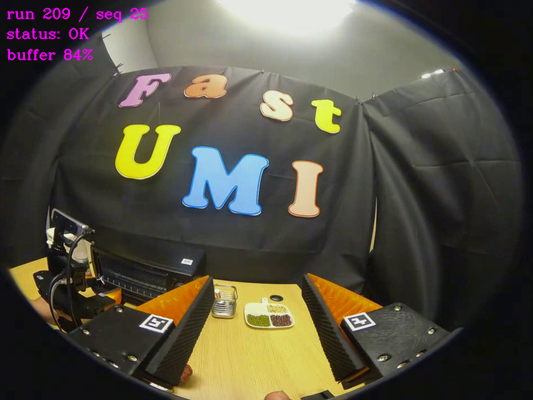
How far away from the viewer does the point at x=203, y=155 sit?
0.722 m.
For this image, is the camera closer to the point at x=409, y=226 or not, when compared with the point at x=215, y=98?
Yep.
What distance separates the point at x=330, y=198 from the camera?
0.847 m.
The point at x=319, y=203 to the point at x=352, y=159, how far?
0.376 m.
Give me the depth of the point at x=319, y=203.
0.824 m.
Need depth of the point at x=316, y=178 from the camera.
0.834 m.
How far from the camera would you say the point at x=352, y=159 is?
0.905 m.
